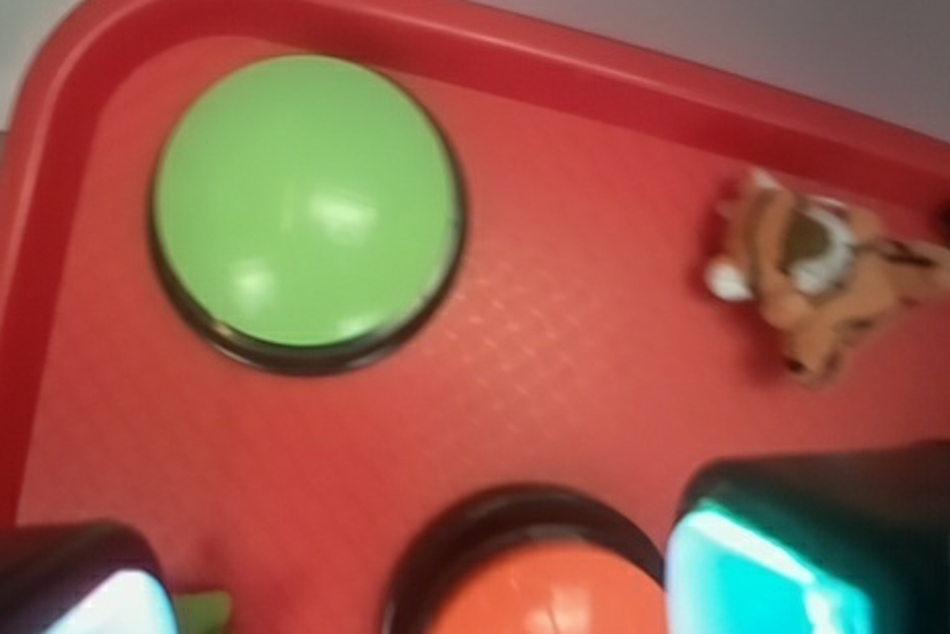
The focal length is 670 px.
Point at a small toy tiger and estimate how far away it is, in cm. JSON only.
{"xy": [827, 279], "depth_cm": 17.8}
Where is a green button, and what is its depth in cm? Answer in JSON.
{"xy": [309, 218], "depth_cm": 15.5}
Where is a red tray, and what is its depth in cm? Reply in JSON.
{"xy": [579, 360], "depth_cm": 19.9}
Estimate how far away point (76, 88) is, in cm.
17.1
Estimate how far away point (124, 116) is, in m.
0.184
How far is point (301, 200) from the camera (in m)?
0.155
